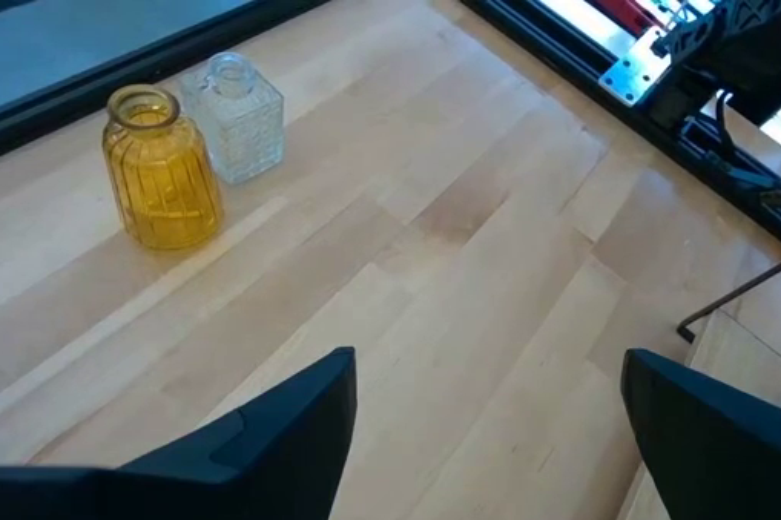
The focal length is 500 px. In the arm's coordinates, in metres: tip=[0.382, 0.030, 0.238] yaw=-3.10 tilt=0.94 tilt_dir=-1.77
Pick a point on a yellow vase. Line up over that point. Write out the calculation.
Yellow vase: at (163, 187)
Going straight down, the gripper lands at: (336, 507)
Gap right in the image ~ -0.136 m
Gap up in the image ~ 0.168 m
Image right, in the arm's axes = (cos(yaw), sin(yaw)) = (cos(-3.10), sin(-3.10)) = (-0.999, -0.042)
Image up, in the arm's axes = (-sin(yaw), cos(yaw)) = (0.042, -0.999)
Move = gap right * image right + gap up * image up = -0.136 * (-0.999, -0.042) + 0.168 * (0.042, -0.999) = (0.143, -0.162) m
Target = tip + move = (0.382, 0.030) + (0.143, -0.162) = (0.525, -0.132) m
Distance to move = sqrt(0.143**2 + (-0.162)**2) = 0.216 m
Lined up before moving (within 0.02 m)? 0.216 >= 0.02, so no
